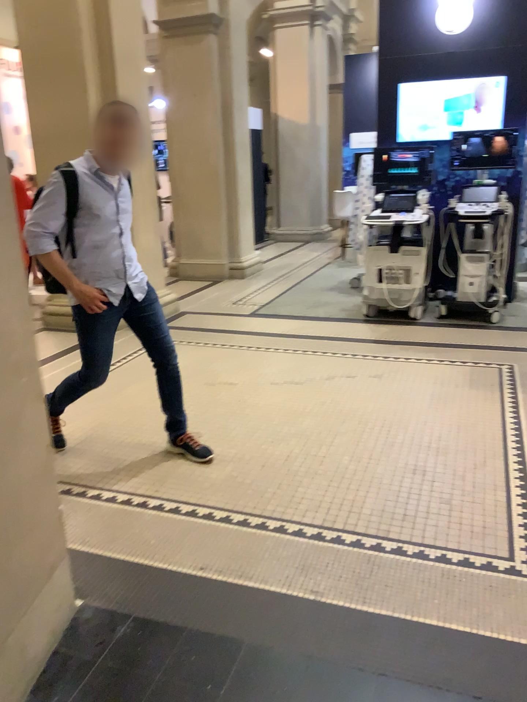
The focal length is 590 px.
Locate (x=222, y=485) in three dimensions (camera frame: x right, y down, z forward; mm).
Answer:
(-185, 657, 2715)

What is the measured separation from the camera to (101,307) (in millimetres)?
2697

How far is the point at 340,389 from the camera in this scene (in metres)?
3.90

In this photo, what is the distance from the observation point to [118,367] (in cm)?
446

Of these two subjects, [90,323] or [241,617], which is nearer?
[241,617]

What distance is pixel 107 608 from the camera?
1.97 meters

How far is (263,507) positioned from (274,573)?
44 centimetres

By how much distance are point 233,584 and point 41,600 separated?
25.6 inches

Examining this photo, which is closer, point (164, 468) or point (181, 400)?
point (164, 468)

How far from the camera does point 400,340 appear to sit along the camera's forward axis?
15.7 ft

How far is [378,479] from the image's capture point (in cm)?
271

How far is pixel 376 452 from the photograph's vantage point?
298 centimetres

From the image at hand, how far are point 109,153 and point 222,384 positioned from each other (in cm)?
188

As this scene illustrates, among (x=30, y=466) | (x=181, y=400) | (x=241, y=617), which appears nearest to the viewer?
(x=30, y=466)

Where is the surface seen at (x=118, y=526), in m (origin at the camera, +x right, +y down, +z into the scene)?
(-0.60, 0.76, 2.44)

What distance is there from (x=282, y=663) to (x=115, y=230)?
1909mm

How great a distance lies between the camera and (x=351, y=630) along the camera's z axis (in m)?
1.83

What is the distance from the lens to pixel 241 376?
4.19 meters

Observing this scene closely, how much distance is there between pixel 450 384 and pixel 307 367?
1.02 metres

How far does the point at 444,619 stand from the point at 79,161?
229cm

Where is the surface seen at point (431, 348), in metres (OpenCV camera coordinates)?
(1.32, 0.04, 4.61)

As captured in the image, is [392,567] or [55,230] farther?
[55,230]

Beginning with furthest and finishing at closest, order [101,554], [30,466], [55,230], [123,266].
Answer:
[123,266] → [55,230] → [101,554] → [30,466]
